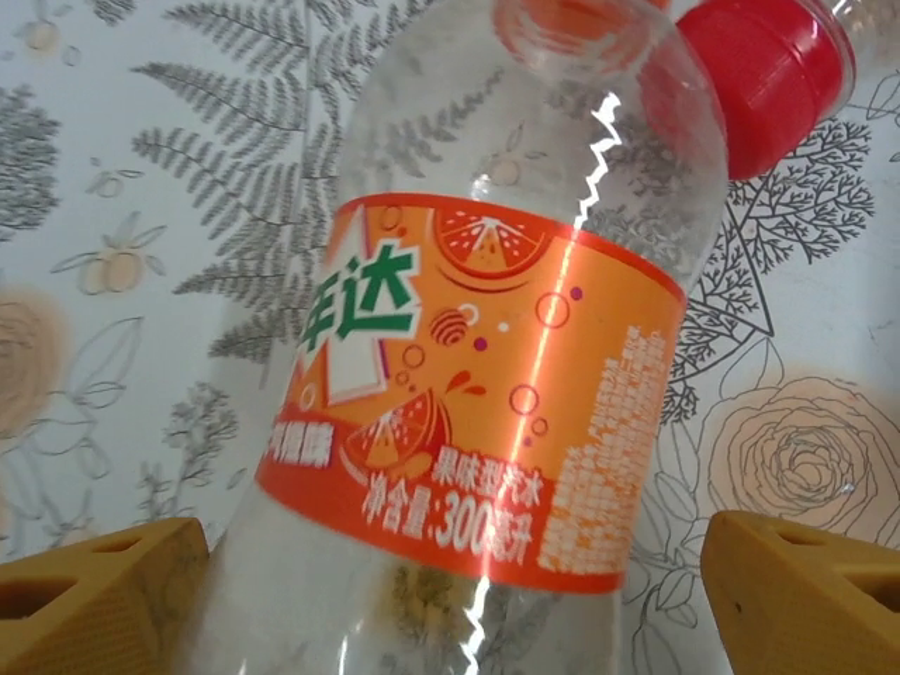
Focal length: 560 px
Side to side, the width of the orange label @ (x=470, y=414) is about 0.048 meters.
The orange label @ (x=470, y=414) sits 0.062 meters from the camera.
